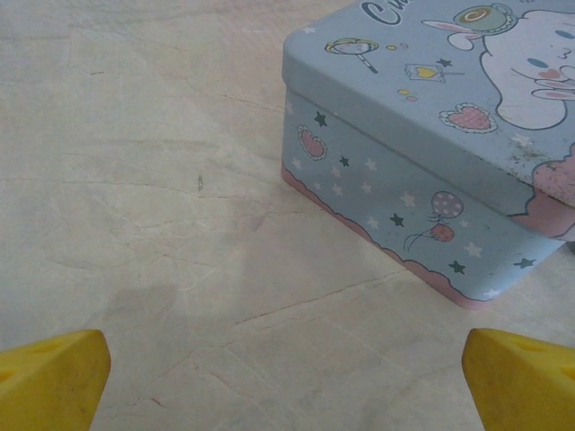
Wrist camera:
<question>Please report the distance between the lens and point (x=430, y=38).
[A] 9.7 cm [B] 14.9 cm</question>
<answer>B</answer>
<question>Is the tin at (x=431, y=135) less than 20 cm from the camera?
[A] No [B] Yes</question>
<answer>B</answer>
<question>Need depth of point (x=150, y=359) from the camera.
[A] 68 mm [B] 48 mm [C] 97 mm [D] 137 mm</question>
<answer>D</answer>
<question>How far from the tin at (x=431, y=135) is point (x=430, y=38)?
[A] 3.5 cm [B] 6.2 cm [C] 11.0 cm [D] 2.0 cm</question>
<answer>B</answer>
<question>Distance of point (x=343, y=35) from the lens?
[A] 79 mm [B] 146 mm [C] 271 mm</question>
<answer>B</answer>
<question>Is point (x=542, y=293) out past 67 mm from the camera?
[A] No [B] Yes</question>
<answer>B</answer>
